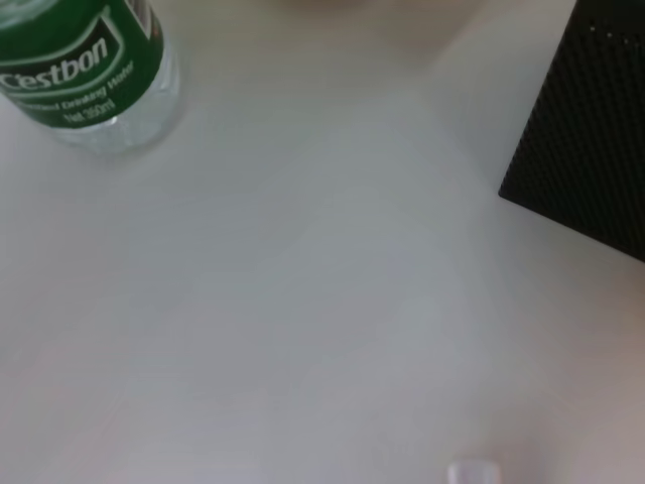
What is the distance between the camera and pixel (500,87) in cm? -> Roughly 22.8 cm.
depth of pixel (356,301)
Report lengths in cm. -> The depth is 21.1 cm.
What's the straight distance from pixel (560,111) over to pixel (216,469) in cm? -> Best guess: 15.0 cm.
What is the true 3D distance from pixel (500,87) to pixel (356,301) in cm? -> Straight line: 9.7 cm.
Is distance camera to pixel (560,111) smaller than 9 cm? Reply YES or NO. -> NO
